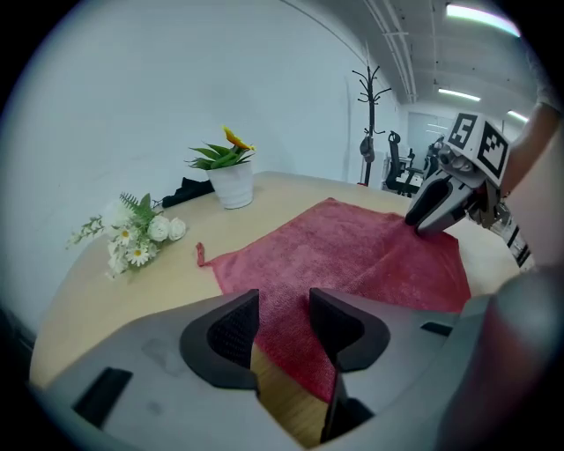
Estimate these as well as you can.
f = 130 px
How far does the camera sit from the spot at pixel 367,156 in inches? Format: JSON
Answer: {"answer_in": 43.6}
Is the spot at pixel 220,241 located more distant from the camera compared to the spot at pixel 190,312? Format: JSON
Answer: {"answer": true}
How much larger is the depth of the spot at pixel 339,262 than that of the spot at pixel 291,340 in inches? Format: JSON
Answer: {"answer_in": 2.4}
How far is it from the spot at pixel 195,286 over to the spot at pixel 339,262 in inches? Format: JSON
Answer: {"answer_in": 6.6}
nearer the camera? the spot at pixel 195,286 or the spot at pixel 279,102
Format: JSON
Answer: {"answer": "spot at pixel 195,286"}
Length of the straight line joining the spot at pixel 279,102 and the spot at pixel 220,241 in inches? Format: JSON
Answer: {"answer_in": 34.0}
